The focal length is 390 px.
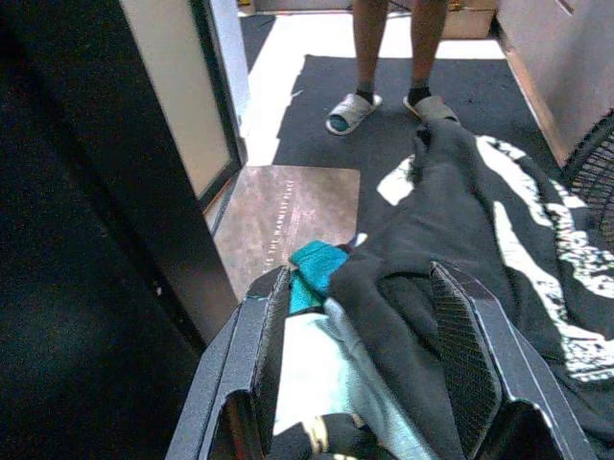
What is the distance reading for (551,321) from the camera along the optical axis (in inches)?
8.23

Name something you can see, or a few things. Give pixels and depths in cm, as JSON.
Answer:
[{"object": "teal scrap", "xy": [317, 264], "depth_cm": 28.2}]

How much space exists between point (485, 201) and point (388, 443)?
152 mm

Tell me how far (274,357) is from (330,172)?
98.6cm

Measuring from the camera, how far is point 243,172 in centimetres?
107.4

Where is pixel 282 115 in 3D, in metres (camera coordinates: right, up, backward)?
(-0.086, 0.360, -1.219)

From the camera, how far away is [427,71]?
1132 mm

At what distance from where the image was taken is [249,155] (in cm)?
111.6

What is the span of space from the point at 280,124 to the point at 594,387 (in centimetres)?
109.3

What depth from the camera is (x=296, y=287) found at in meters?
0.283

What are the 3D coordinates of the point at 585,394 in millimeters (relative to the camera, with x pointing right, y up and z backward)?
(148, -88, -208)

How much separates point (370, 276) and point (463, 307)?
11.8 cm

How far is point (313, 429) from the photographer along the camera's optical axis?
0.210 meters

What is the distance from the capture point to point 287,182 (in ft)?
3.413

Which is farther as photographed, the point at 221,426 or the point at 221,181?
the point at 221,181

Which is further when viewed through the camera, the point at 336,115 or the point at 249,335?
the point at 336,115

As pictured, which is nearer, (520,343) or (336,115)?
(520,343)

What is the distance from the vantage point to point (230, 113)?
3.234ft
